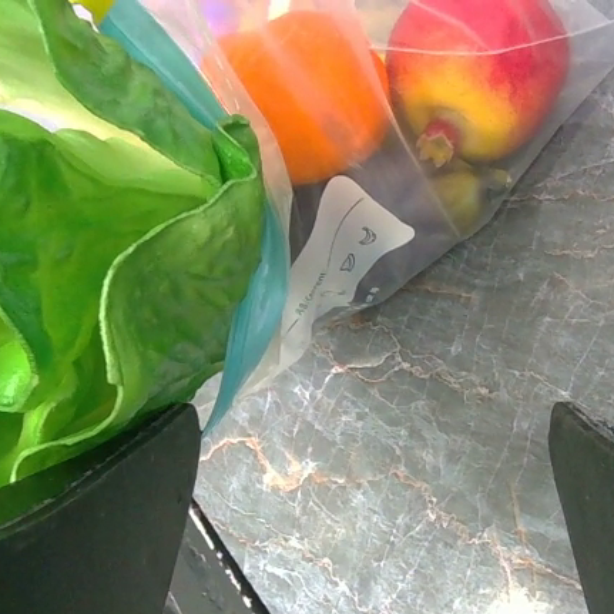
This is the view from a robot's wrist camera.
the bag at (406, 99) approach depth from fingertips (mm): 136
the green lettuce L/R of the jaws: left
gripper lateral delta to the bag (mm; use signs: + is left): -11
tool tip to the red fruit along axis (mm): 144
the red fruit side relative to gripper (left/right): right
